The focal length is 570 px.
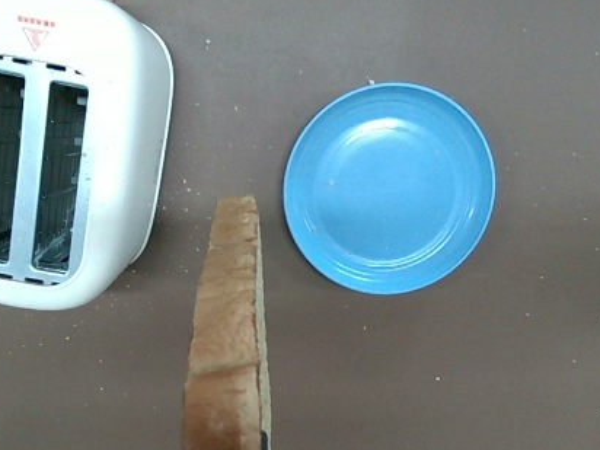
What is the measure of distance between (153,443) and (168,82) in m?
0.37

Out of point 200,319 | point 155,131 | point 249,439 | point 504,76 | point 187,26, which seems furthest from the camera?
point 504,76

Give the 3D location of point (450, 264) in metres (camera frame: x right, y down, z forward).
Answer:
(0.144, 0.038, 0.553)

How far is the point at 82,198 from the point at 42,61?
0.09m

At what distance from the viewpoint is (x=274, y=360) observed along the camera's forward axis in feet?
1.90

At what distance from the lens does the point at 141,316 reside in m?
0.56

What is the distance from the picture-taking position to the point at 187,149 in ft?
1.74

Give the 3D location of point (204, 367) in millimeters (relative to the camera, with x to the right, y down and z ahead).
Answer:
(-24, 35, 137)

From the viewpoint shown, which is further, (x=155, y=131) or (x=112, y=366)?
(x=112, y=366)

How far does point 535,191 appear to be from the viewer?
0.57 meters

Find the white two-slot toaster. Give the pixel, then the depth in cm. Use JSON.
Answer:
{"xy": [120, 83], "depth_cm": 36.2}

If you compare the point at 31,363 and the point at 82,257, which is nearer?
the point at 82,257

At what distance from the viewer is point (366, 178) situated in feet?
1.79

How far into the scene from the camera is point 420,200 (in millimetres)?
553

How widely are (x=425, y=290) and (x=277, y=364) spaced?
170 millimetres

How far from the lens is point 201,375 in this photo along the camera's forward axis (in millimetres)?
135

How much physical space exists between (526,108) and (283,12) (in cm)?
24.9

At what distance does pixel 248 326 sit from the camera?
0.15 m

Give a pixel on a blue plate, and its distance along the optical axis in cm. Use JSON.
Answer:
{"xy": [389, 184], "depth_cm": 54.8}
